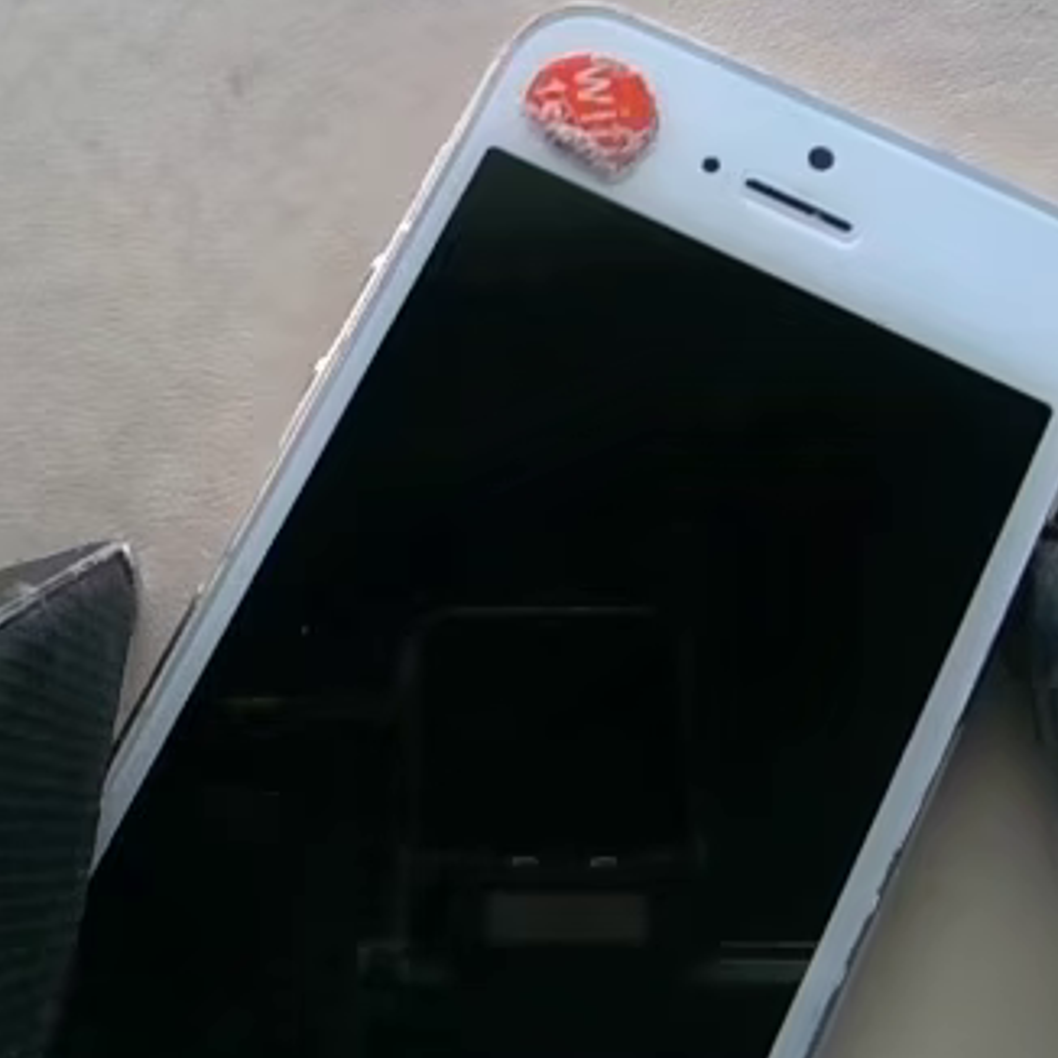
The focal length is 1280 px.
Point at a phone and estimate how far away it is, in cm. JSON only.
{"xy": [738, 309], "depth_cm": 10.7}
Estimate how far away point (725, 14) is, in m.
0.119
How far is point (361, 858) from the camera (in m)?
0.093
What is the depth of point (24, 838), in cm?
7.8
